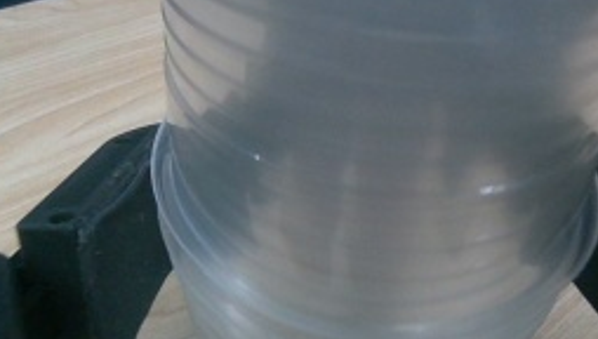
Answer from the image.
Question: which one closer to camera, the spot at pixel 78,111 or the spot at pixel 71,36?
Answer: The spot at pixel 78,111

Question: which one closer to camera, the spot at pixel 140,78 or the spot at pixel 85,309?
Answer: The spot at pixel 85,309

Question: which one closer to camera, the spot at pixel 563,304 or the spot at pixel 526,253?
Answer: The spot at pixel 526,253

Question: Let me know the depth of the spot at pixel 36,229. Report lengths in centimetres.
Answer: About 6.7 centimeters

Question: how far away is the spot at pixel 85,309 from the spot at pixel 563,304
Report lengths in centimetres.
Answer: About 16.7 centimeters

